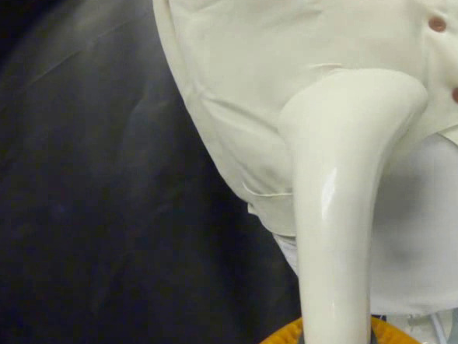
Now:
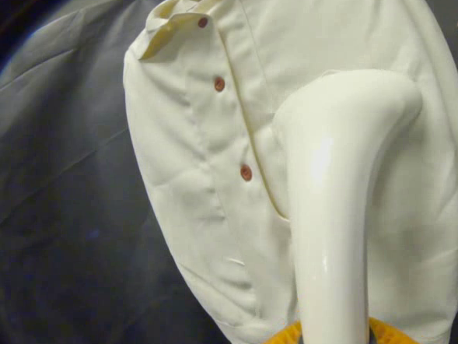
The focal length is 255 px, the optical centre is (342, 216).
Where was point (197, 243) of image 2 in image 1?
[256, 59]
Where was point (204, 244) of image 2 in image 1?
[268, 57]
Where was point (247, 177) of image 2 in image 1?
out of view
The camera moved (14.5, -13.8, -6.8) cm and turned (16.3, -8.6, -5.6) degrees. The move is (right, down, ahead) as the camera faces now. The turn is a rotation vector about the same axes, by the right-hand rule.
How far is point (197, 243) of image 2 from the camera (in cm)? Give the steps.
Match in image 1: (256, 59)
Lens distortion: too large to triangulate
Depth by eye ≈ 27.3 cm
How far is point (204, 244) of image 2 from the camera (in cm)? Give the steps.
Match in image 1: (268, 57)
Lens distortion: too large to triangulate
Depth by eye ≈ 27.1 cm
